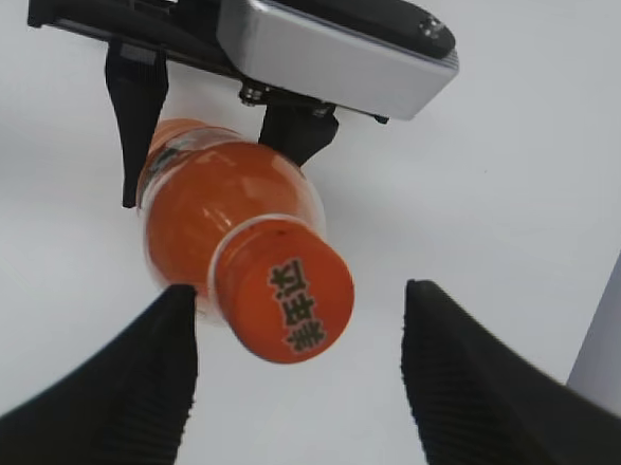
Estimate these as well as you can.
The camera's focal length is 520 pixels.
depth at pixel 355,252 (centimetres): 38
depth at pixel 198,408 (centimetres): 37
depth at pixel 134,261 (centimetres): 33
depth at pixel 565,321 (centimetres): 46
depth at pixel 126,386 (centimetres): 8
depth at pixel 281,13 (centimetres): 13
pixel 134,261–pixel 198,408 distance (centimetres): 12
